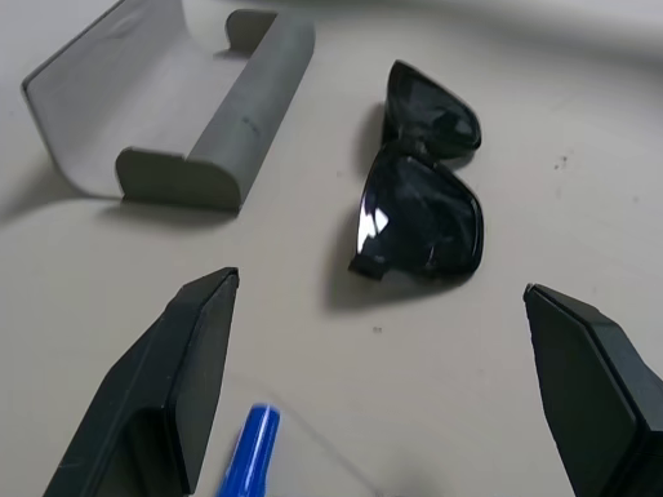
[request] distance from camera to point (x=62, y=340)?
[reply] It's roughly 18.2 cm from the lens.
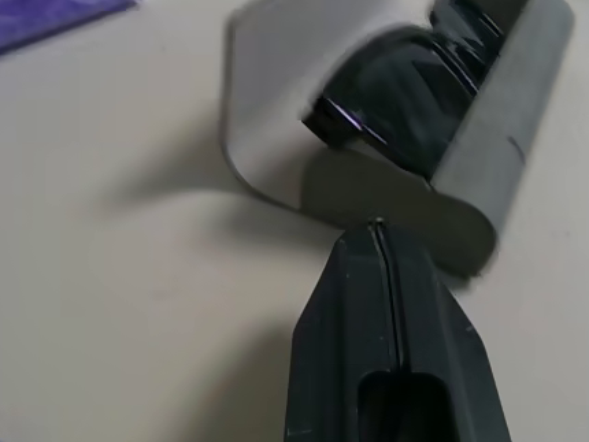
[request] distance from camera to point (x=243, y=65)?
[reply] It's roughly 14.9 cm from the lens.
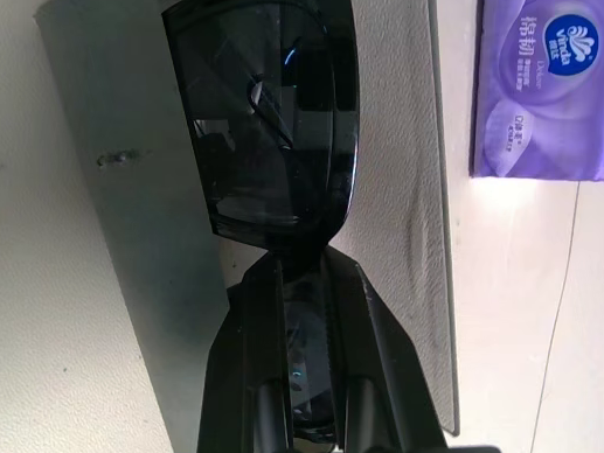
[request] distance from camera to point (x=43, y=195)?
[reply] It's roughly 11.5 cm from the lens.
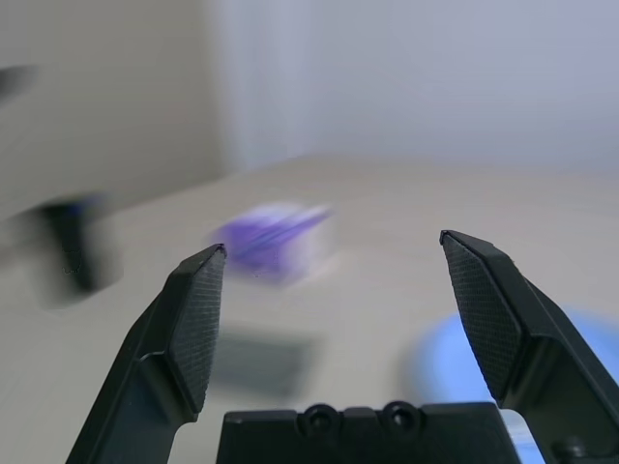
[request] distance from camera to point (x=568, y=222)?
[reply] It's roughly 62.3 cm from the lens.
